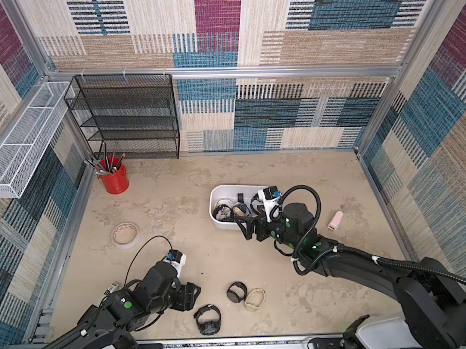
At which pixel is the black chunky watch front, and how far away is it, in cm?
(208, 327), 76.2 cm
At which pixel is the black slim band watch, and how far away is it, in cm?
(237, 292), 86.2 cm
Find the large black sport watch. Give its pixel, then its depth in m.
(222, 212), 1.023 m
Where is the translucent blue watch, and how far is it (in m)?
(239, 210), 0.981 m
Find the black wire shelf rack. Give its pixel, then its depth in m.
(133, 116), 1.118 m
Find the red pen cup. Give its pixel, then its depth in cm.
(116, 182), 110.0 cm
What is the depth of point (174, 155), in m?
1.09
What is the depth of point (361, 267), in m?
0.55
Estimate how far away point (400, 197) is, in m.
1.02
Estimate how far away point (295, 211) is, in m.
0.68
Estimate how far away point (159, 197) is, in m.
1.09
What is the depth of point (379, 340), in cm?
59.7
